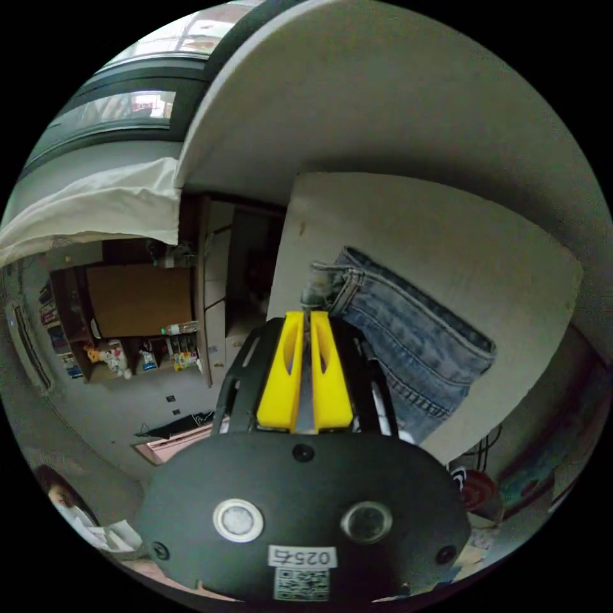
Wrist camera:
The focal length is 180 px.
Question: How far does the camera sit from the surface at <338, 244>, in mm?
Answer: 240 millimetres.

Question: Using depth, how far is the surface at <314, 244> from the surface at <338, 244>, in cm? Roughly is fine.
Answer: 5 centimetres.

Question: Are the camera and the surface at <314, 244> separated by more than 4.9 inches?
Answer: Yes.

